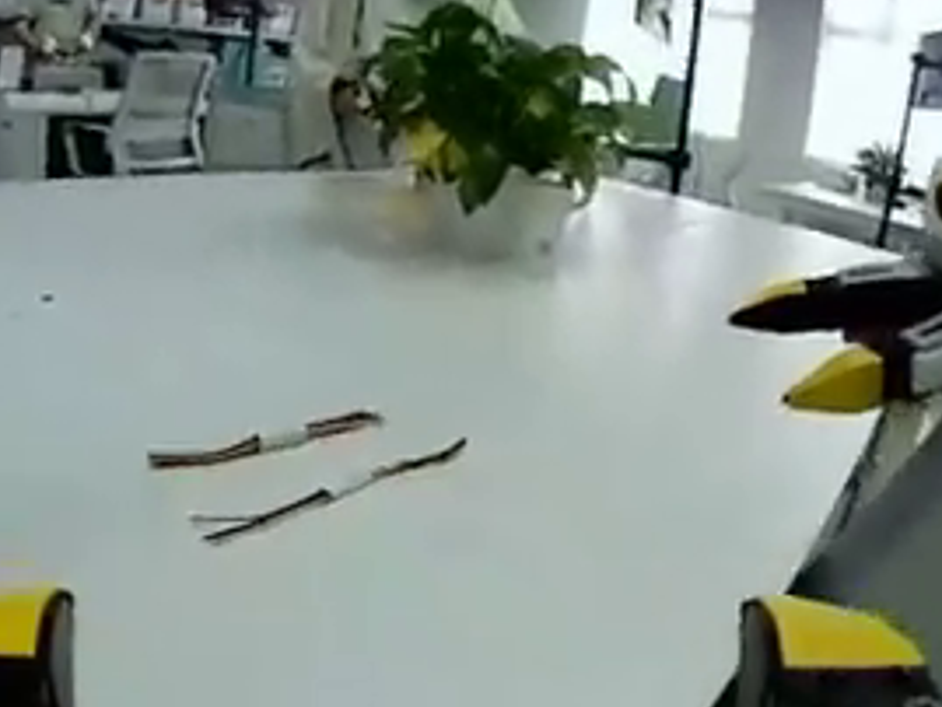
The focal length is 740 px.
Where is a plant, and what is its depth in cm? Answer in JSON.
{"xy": [485, 106], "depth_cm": 89.5}
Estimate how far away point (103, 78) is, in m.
3.909
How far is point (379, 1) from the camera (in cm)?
177.5
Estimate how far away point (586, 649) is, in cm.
28.3
